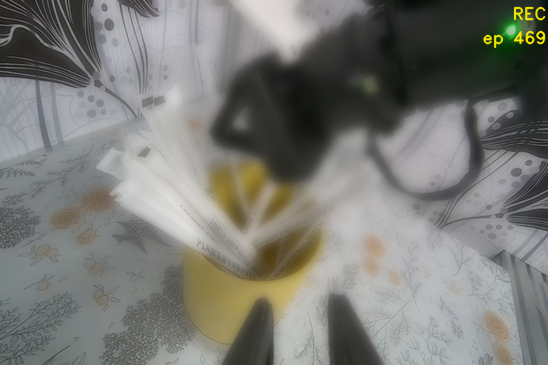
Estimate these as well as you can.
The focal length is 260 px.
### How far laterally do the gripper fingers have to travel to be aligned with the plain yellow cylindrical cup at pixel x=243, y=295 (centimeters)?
3.7 centimetres to the left

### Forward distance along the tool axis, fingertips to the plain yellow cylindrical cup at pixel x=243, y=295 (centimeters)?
5.9 centimetres

